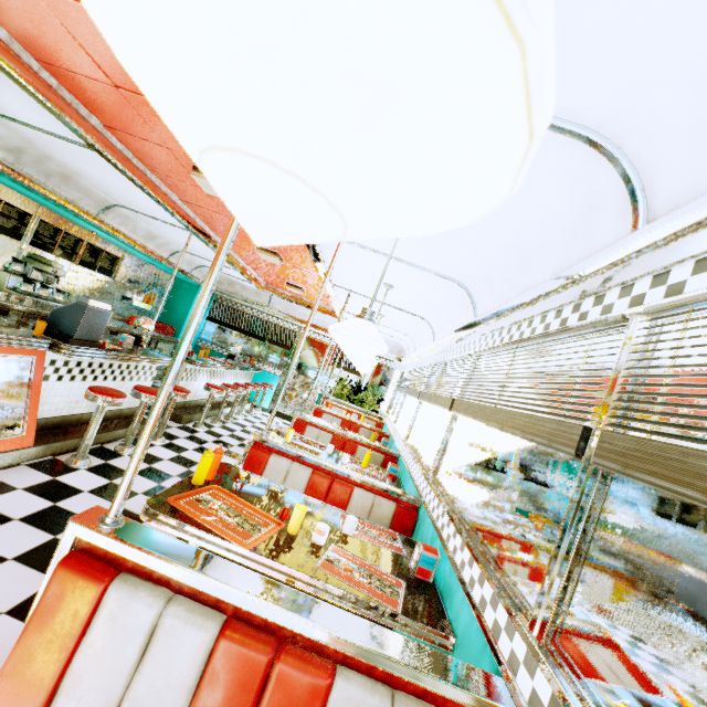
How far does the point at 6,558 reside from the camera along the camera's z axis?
2297 mm

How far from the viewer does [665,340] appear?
1.10 metres

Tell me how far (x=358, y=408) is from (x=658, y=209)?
8314mm

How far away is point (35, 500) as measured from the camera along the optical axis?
294 centimetres

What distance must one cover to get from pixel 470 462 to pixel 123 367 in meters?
4.52

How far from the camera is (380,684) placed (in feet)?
3.84

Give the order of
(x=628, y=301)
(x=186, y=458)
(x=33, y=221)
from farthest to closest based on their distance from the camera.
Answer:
(x=33, y=221) > (x=186, y=458) > (x=628, y=301)

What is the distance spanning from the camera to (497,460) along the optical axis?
209 cm

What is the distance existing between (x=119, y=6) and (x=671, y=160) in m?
1.60

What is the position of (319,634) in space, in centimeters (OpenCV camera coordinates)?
(-11, 95, 119)

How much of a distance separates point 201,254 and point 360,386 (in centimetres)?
511

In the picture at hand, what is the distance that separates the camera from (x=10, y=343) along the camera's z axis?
3.16 m

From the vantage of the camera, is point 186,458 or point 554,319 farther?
point 186,458

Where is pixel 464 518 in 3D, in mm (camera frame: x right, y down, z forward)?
(694, 1033, 2211)

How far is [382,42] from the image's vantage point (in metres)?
0.20

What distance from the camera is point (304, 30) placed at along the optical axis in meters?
0.20

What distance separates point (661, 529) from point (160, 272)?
33.3ft

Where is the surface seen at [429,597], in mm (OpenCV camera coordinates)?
(426, 1371, 1989)

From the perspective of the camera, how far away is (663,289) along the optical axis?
1230mm

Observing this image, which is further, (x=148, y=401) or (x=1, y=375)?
(x=148, y=401)

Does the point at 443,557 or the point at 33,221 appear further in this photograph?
the point at 33,221

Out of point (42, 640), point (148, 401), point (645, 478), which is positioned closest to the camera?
point (645, 478)

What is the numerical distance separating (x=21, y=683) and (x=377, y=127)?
70.4 inches
